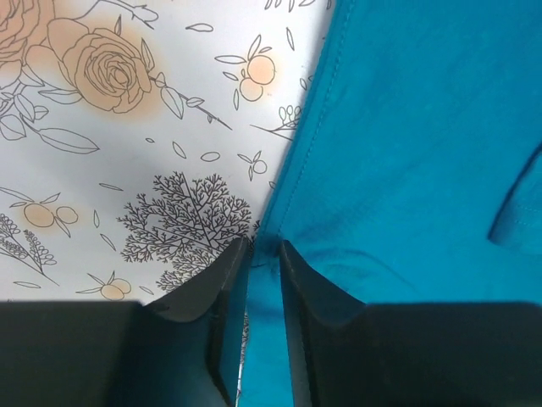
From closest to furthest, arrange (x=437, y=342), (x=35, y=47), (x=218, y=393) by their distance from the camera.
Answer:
(x=437, y=342)
(x=218, y=393)
(x=35, y=47)

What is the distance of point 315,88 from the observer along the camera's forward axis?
0.395ft

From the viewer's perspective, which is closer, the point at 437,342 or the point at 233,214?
the point at 437,342

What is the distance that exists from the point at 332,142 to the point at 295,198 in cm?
2.8

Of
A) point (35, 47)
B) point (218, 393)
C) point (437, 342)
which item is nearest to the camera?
point (437, 342)

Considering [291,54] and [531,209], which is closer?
[291,54]

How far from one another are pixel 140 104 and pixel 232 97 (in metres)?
0.033

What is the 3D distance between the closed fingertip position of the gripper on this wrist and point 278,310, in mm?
43

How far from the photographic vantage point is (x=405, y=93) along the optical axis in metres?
0.124

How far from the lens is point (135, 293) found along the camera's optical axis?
15.9 centimetres

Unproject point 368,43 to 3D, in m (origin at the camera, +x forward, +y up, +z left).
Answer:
(0.115, 0.057, -0.037)

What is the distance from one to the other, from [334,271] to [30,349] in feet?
0.473

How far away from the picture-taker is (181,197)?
5.41 inches

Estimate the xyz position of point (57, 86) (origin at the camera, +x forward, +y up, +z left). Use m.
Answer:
(0.113, 0.042, 0.072)

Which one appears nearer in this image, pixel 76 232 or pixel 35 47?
pixel 35 47

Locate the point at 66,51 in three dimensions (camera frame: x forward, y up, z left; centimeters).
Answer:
(10.9, 5.1, 6.6)

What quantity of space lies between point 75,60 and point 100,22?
0.015m

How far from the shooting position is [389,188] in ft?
0.469

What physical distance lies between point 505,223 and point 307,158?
105 millimetres

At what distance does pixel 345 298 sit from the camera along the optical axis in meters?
0.082

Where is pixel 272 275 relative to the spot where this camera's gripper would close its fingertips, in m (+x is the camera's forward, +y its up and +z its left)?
(0.011, -0.015, -0.005)

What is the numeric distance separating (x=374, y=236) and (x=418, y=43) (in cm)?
8.1

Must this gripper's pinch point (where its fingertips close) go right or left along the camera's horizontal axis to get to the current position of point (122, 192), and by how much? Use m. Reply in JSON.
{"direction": "left", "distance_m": 0.056}

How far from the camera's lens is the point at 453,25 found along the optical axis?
0.376 feet

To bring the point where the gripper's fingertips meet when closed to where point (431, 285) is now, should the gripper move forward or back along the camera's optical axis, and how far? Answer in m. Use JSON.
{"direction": "forward", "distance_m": 0.025}

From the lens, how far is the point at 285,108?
4.91 inches

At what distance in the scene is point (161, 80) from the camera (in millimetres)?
116
